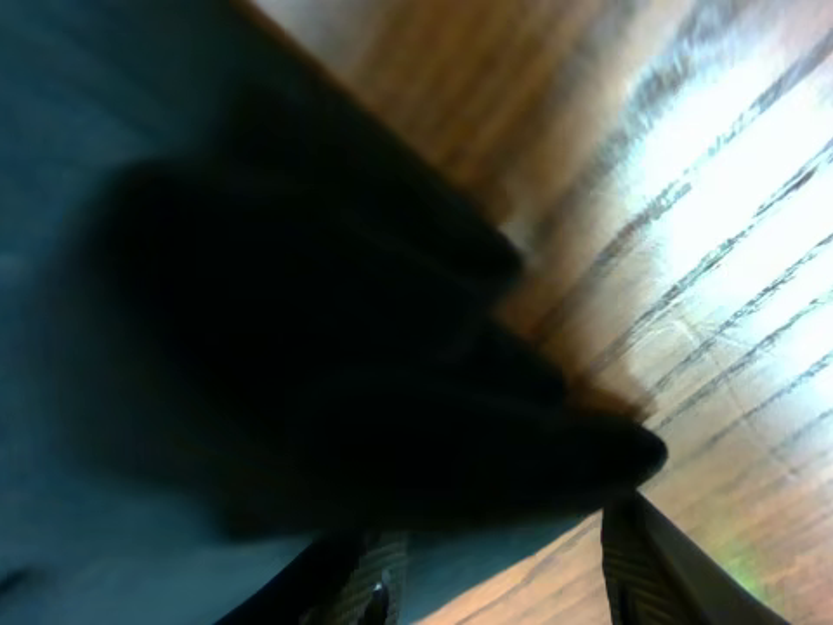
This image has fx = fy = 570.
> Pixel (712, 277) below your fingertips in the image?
No.
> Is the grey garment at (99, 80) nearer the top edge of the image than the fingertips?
Yes.
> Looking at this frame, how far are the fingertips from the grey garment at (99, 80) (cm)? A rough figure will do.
From the fingertips, the distance to the grey garment at (99, 80) comes to 8 centimeters.
